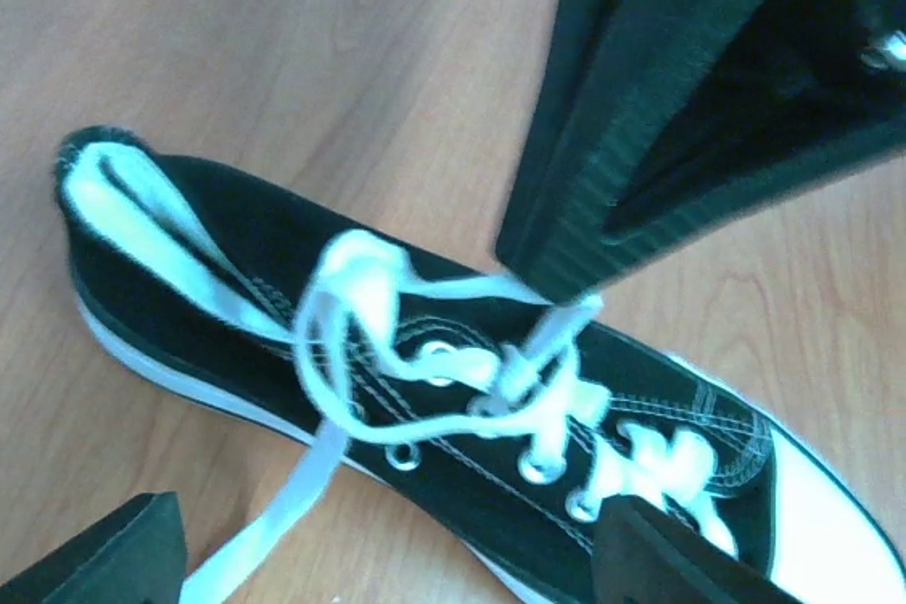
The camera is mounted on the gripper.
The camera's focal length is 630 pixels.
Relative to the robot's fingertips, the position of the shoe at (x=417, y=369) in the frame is higher.
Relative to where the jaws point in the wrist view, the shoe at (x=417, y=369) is 0.3 centimetres up.
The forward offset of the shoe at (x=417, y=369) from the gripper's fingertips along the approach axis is 4.4 centimetres.
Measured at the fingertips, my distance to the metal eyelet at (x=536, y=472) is 5.9 centimetres.
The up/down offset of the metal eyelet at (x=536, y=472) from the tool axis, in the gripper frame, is 2.3 centimetres down.
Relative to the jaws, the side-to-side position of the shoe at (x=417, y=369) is 0.6 centimetres to the right.
